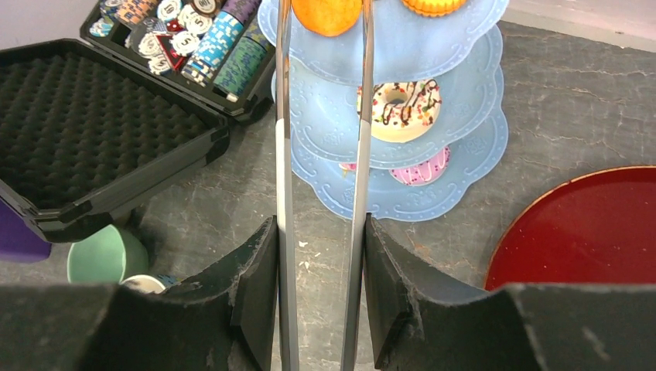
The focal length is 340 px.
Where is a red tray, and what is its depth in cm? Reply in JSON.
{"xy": [579, 239], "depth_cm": 32.9}
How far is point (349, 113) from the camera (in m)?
0.30
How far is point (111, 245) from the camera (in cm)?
42.6
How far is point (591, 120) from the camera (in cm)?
35.5
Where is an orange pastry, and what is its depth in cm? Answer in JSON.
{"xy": [329, 17], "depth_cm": 15.6}
